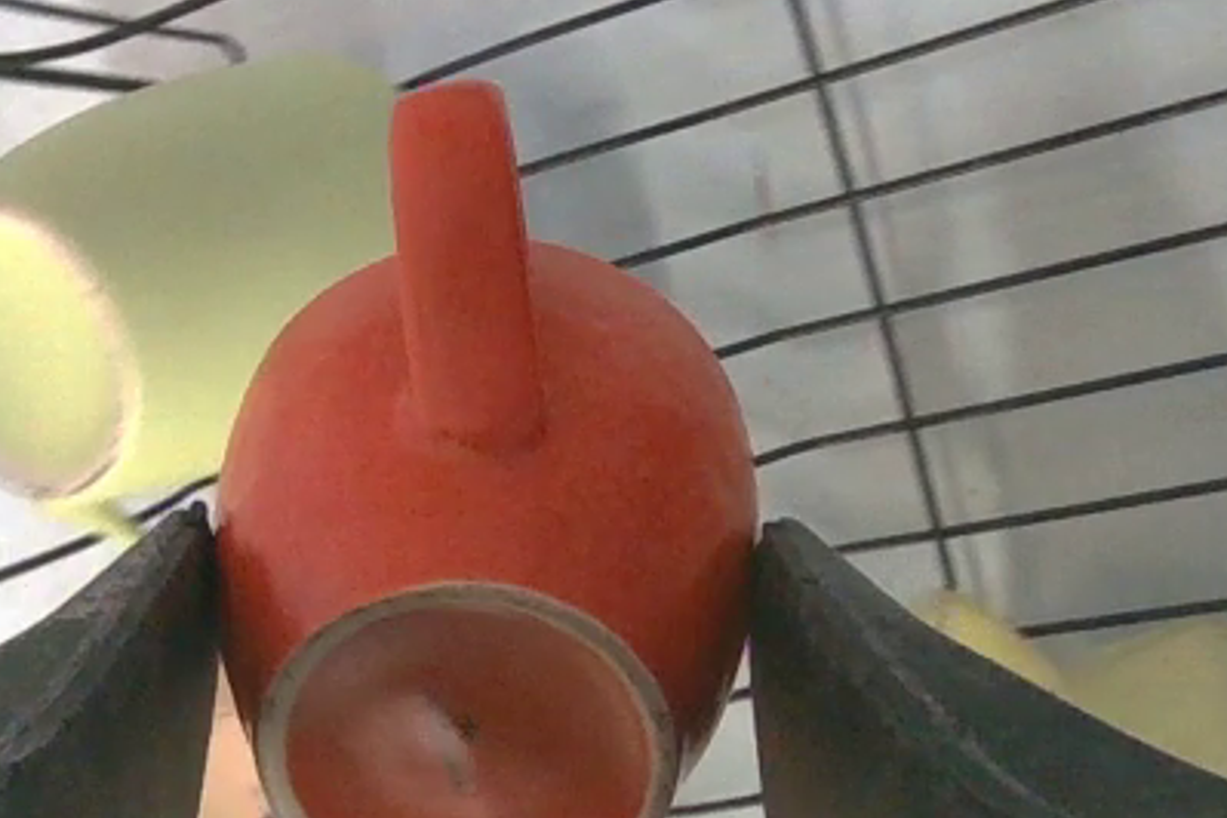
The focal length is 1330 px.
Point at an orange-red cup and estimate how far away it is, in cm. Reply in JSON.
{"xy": [487, 478], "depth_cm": 12.1}
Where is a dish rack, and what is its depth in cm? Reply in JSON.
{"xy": [1176, 81], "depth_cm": 27.4}
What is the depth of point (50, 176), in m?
0.232
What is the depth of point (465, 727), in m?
0.126
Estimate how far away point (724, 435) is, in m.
0.138
